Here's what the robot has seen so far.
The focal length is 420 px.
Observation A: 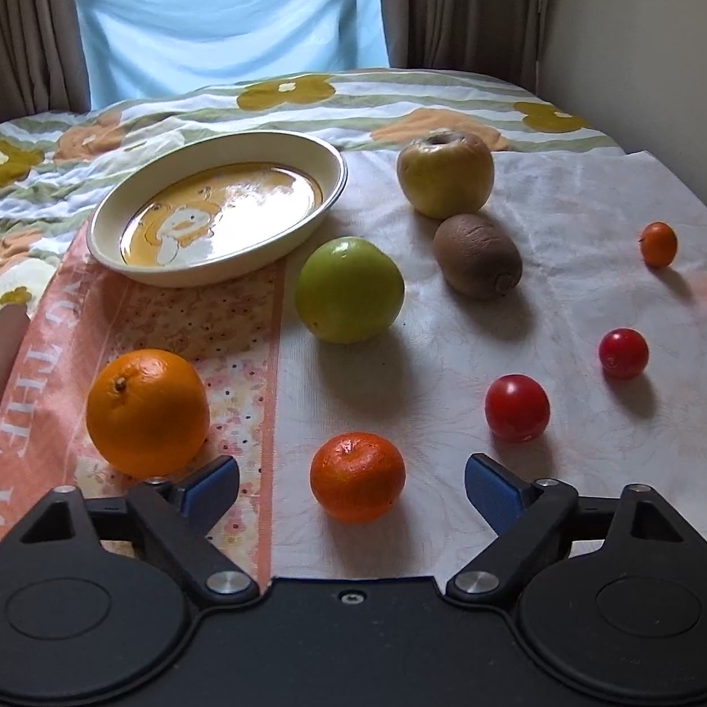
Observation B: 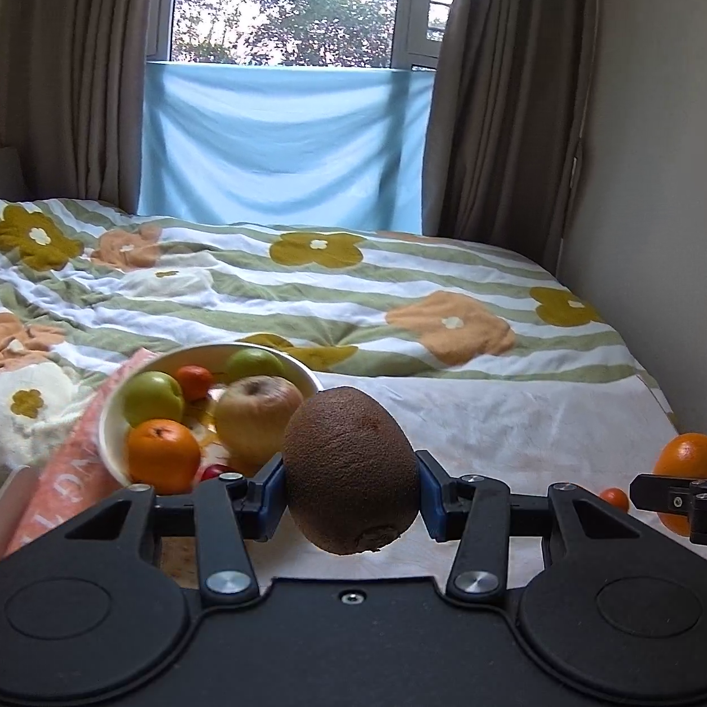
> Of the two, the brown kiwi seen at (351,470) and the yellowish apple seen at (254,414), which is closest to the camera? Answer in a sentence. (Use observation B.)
Comparing how far the brown kiwi seen at (351,470) and the yellowish apple seen at (254,414) are from the camera, the nearer is the brown kiwi.
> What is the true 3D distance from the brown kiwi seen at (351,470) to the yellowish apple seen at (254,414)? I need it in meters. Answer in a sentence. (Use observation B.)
In the real scene, the brown kiwi seen at (351,470) and the yellowish apple seen at (254,414) are separated by 0.189 meters, point to point.
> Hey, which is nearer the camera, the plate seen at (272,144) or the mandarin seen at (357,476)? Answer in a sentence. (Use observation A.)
Of the mandarin seen at (357,476) and the plate seen at (272,144), the one nearer the lens is the mandarin.
